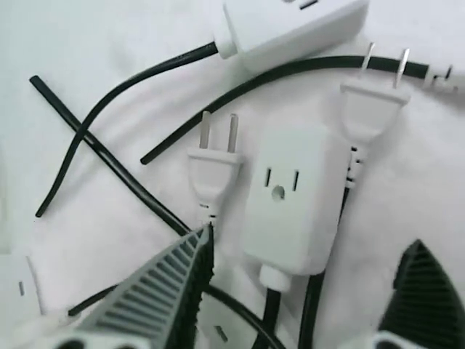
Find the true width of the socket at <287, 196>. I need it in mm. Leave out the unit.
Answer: 32
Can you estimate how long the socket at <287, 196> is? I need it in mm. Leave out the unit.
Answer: 58
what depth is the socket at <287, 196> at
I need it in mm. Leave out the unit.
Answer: 111
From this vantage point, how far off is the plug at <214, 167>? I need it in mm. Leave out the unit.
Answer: 134
